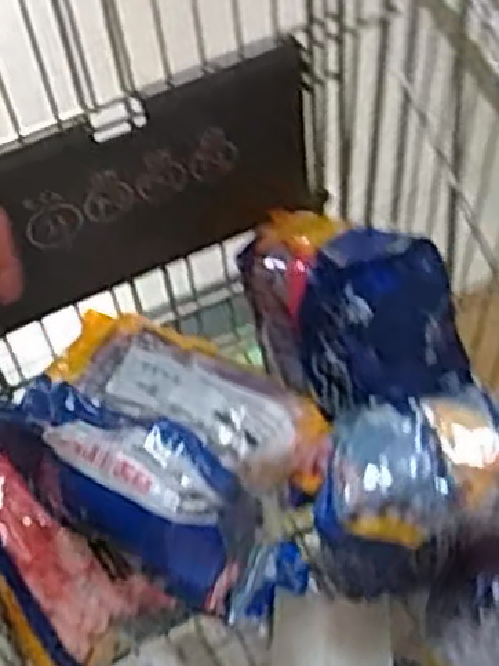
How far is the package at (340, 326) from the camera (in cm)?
68.1
